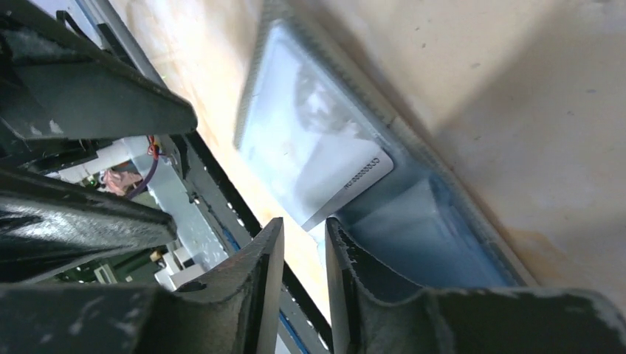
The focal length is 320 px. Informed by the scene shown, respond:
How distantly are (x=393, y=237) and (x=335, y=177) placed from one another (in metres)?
0.030

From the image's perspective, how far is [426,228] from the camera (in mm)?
99

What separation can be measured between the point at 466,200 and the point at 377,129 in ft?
0.107

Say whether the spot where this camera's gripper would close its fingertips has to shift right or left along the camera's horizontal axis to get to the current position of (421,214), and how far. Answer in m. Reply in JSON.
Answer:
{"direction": "right", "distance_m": 0.038}

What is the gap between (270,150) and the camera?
0.151m

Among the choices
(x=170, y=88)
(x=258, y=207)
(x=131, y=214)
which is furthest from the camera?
(x=170, y=88)

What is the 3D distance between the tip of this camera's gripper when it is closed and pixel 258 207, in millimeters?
99

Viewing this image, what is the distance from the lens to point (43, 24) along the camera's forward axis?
0.350ft

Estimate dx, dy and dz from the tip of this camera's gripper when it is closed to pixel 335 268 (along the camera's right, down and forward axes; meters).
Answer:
(0.011, 0.009, -0.042)

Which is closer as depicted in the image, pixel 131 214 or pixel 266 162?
pixel 131 214

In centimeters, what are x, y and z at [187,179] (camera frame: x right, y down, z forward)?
(-14.6, 0.0, 37.1)

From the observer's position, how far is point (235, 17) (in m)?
0.145

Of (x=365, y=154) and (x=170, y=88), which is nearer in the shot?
(x=365, y=154)

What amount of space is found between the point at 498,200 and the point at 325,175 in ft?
0.201

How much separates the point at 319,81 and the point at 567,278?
0.088m

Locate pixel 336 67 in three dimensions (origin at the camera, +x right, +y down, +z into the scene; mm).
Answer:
(7, -35, 101)

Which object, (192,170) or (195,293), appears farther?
(192,170)

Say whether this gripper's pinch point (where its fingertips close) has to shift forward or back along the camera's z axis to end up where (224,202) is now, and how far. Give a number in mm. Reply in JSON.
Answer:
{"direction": "forward", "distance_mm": 158}

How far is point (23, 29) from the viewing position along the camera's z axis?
10.2 cm

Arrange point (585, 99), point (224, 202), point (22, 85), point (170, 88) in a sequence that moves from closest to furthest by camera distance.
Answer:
1. point (585, 99)
2. point (22, 85)
3. point (170, 88)
4. point (224, 202)

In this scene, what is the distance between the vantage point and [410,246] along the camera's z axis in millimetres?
108

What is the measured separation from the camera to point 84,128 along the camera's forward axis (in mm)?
133

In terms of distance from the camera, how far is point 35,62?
110 millimetres

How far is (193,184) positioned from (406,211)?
0.306 metres

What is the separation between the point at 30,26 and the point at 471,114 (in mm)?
137

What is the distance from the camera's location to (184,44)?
21.0cm

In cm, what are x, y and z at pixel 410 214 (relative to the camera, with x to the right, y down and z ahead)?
(3.1, 1.1, 10.3)
